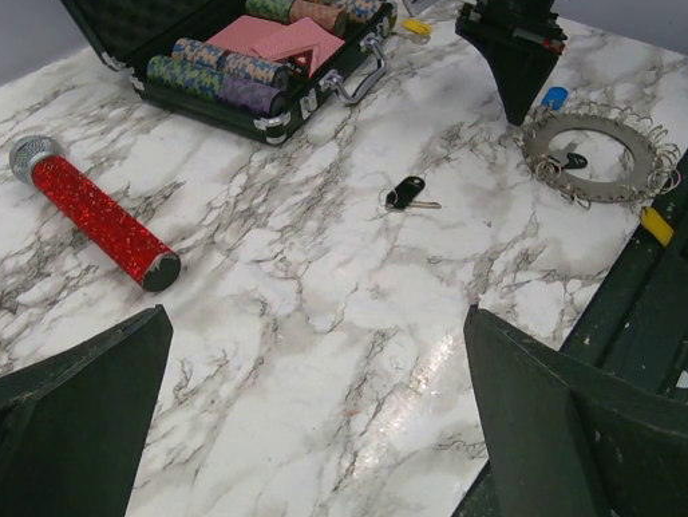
Estimate how far from the lens pixel (261, 177) is. [m] Roughly is fine. Leave out the unit.
=> 0.53
What's the camera's distance to pixel (565, 466) in m? Roughly is fine. Leave out the unit.
=> 0.09
How much distance separates the camera from pixel (3, 139) in m? Roughly is fine. Leave out the unit.
=> 0.58
